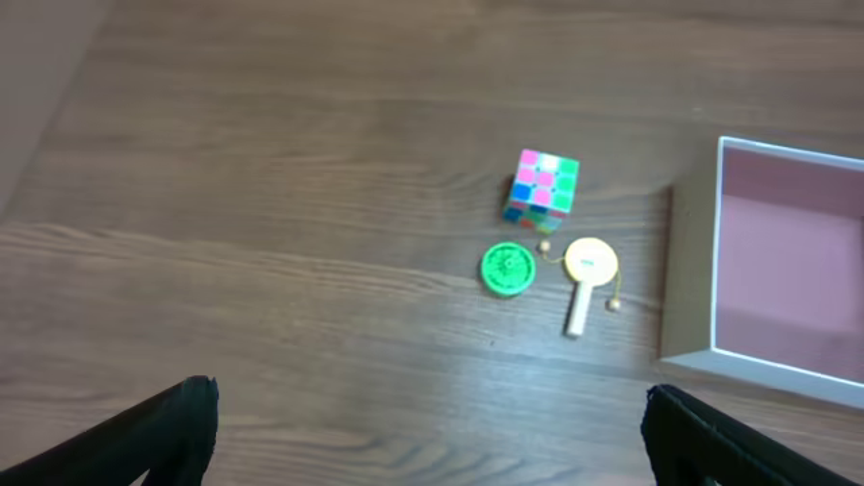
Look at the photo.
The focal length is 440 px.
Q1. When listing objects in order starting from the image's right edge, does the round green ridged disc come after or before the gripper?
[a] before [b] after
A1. a

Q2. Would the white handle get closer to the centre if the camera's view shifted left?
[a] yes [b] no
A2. b

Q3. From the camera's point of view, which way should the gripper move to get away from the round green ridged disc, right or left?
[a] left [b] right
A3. a

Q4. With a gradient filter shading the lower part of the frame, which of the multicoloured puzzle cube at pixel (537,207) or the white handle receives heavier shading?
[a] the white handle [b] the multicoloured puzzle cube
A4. a

